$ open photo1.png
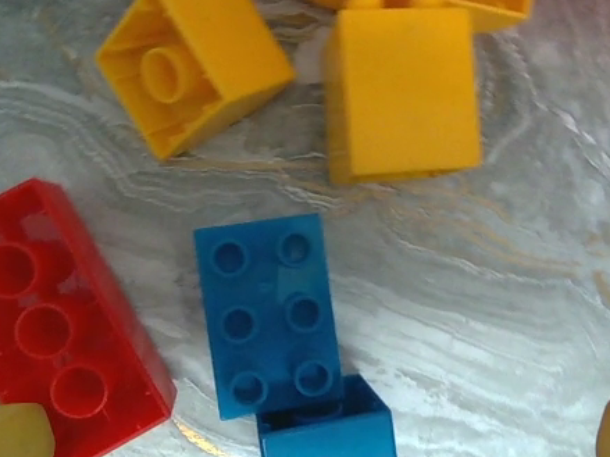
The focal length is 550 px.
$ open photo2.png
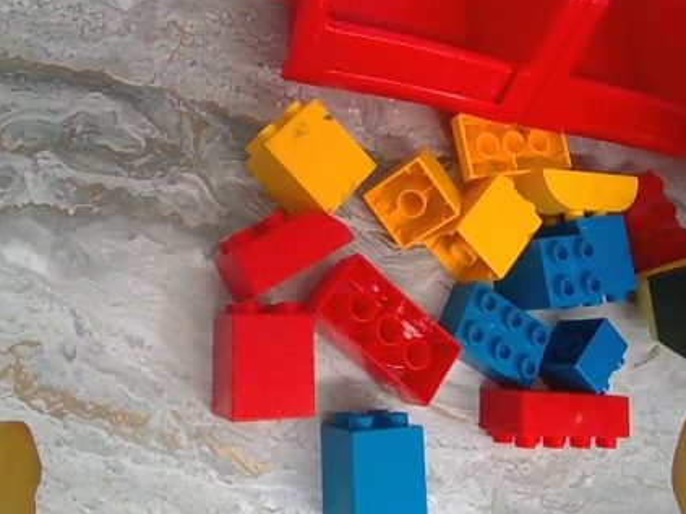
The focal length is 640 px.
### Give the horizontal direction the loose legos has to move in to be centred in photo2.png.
Left.

